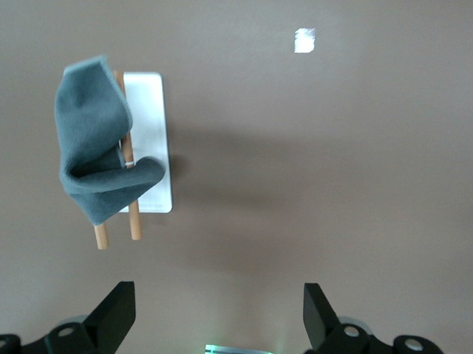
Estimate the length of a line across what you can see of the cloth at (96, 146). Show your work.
Physical size ≈ 16.8 cm
Opposite edges: (62, 81), (127, 204)
Apparent size = √((127 − 62)² + (204 − 81)²) = 139 px
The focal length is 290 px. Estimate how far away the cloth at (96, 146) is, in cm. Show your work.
Distance from the camera = focal length × physical size / apparent size = 290 × 16.8 / 139 = 35.1 cm
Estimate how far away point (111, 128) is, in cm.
33.2
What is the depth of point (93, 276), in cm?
58.3
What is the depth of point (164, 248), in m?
0.556
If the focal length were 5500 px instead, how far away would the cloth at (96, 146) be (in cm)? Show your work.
Distance from the camera = focal length × physical size / apparent size = 5500 × 16.8 / 139 = 664.7 cm
